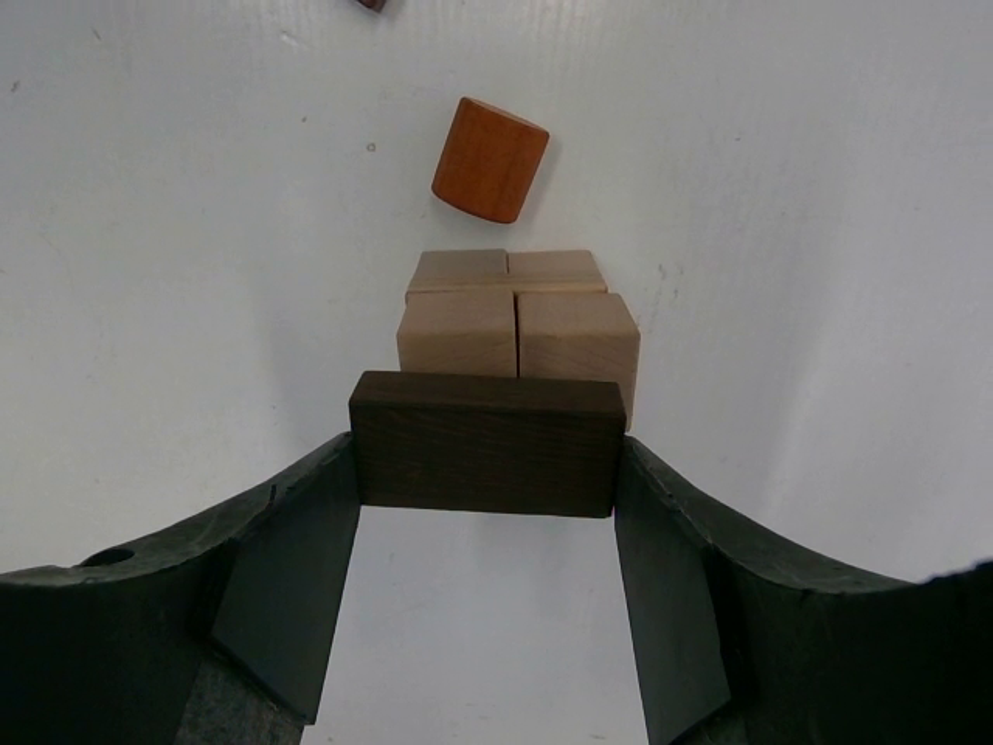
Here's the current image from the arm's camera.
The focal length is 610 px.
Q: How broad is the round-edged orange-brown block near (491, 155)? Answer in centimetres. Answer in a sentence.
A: The real-world width of the round-edged orange-brown block near (491, 155) is close to 2.8 cm.
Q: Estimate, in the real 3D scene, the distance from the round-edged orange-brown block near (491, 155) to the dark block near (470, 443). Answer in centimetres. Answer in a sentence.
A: The distance separating the round-edged orange-brown block near (491, 155) and the dark block near (470, 443) is roughly 8.8 cm.
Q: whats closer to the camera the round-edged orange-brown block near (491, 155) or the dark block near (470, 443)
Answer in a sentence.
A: When the round-edged orange-brown block near (491, 155) and the dark block near (470, 443) are compared by distance to the camera, the closer is the dark block.
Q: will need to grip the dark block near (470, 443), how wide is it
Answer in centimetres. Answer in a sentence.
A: Side to side, the width of the dark block near (470, 443) is about 3.1 cm.
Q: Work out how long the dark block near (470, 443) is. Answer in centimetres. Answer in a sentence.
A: Lengthwise, the dark block near (470, 443) comes in at around 5.9 cm.
